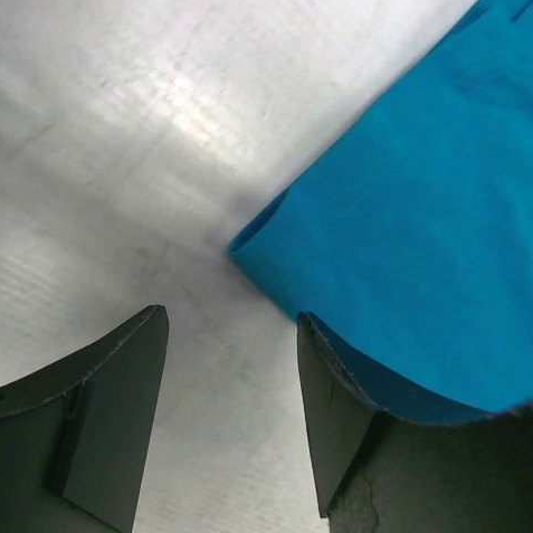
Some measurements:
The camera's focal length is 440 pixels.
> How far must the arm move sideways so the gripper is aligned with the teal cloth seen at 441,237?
84 millimetres right
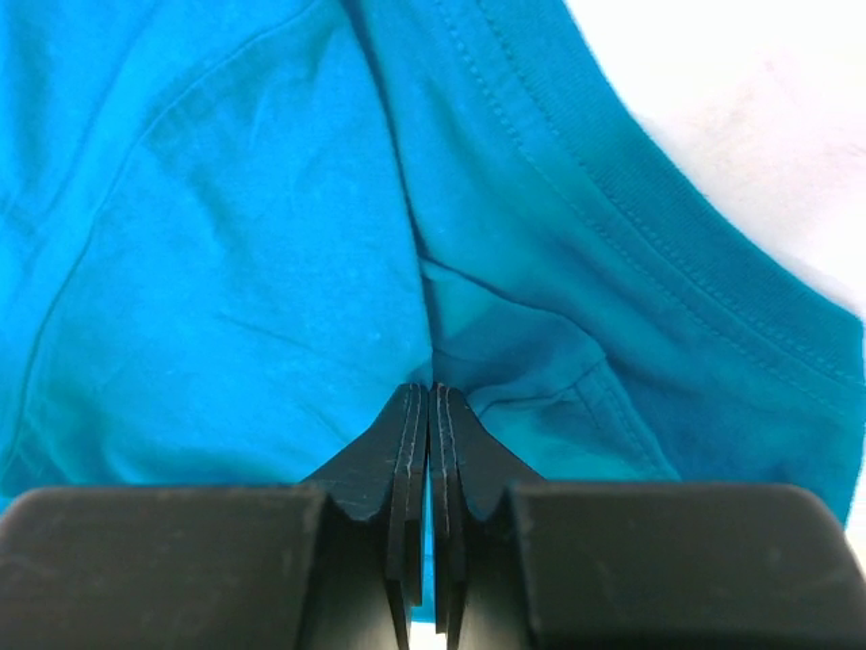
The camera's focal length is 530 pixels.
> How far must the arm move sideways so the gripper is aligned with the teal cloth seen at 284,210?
37 millimetres left
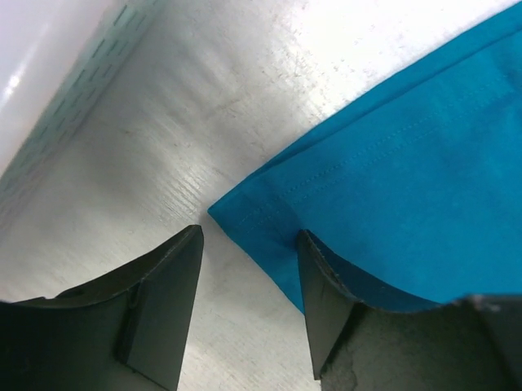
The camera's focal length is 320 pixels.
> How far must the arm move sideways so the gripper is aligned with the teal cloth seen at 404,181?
70 millimetres right
